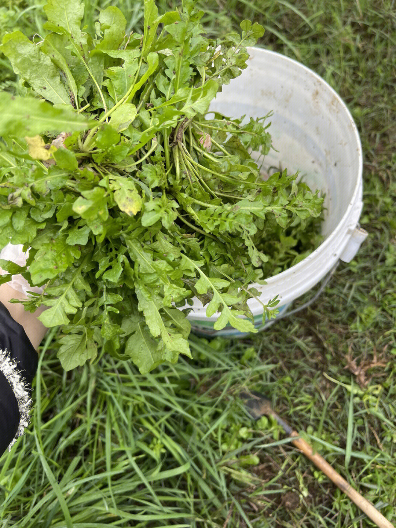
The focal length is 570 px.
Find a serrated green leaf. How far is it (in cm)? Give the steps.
Location: (143, 349)
Opposite edges: (134, 323), (149, 371)
Apparent size = sqrt((149 - 134)**2 + (371 - 323)**2) = 50 px
True size ~ 4.6 cm
Distance from the camera = focal length * true size / apparent size = 570 * 4.6 / 50 = 52.4 cm
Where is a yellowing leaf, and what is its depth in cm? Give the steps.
Location: (39, 147)
Opposite edges: (25, 138), (51, 156)
Apparent size = sqrt((51 - 25)**2 + (156 - 138)**2) = 32 px
True size ~ 2.4 cm
Distance from the camera = focal length * true size / apparent size = 570 * 2.4 / 32 = 42.8 cm
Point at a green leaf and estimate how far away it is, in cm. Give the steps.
Location: (160, 328)
Opposite edges: (136, 288), (189, 357)
Apparent size = sqrt((189 - 136)**2 + (357 - 288)**2) = 87 px
True size ~ 7.3 cm
Distance from the camera = focal length * true size / apparent size = 570 * 7.3 / 87 = 47.8 cm
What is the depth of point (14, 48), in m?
0.47
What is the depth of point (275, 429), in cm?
75.9
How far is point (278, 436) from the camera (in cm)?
76.6
